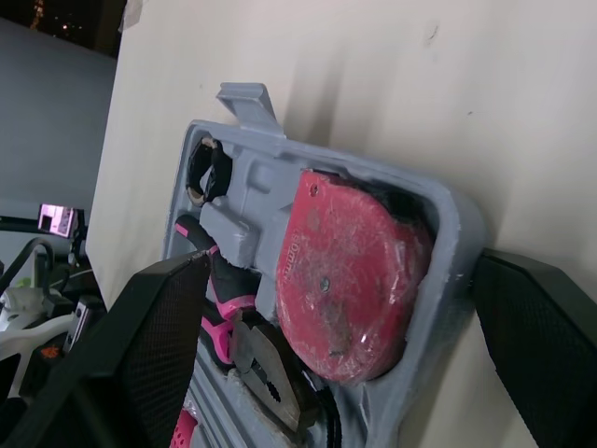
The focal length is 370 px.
Query: Say how far the point at (463, 247) is from the point at (394, 379).
Options: 0.5 inches | 1.5 inches | 2.8 inches | 0.9 inches
Result: 1.5 inches
Query: The point at (463, 247) farther than the point at (563, 311) by?
Options: 1.7 inches | 0.8 inches | 3.6 inches
Result: 0.8 inches
Query: how far behind the point at (394, 379), depth-wise, is the point at (284, 82)?
Options: 6.5 inches | 12.4 inches | 3.4 inches
Result: 3.4 inches
Query: Is the point at (510, 235) or the point at (239, 257) the nearer one?
Options: the point at (239, 257) | the point at (510, 235)
Result: the point at (510, 235)
